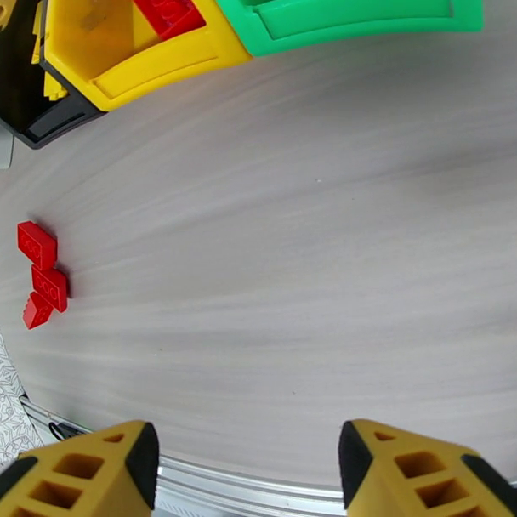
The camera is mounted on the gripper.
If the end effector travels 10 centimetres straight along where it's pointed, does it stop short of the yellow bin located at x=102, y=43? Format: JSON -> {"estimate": true}
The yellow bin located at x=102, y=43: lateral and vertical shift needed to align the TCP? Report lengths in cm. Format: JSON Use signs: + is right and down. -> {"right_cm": -10.9, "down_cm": -13.1}
